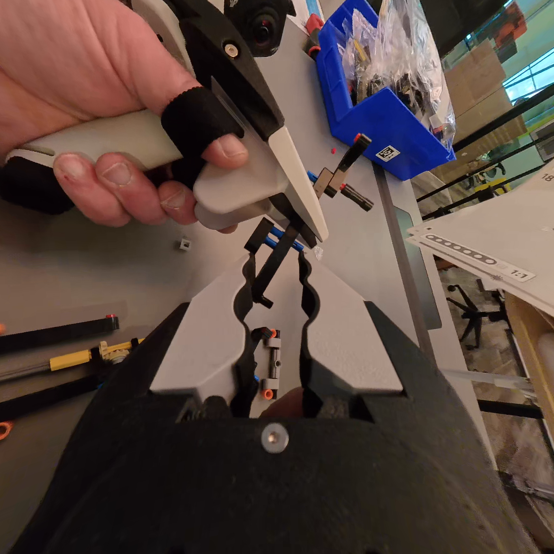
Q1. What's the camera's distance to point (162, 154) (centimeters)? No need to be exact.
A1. Roughly 13 cm from the viewpoint.

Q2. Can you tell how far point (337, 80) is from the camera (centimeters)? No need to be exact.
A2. About 38 cm from the camera.

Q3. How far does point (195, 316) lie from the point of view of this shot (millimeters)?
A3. The camera is 86 mm from point (195, 316).

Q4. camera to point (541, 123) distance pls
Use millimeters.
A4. Its depth is about 3585 mm.

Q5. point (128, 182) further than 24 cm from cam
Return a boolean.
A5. false

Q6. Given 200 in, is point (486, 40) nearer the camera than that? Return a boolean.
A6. true

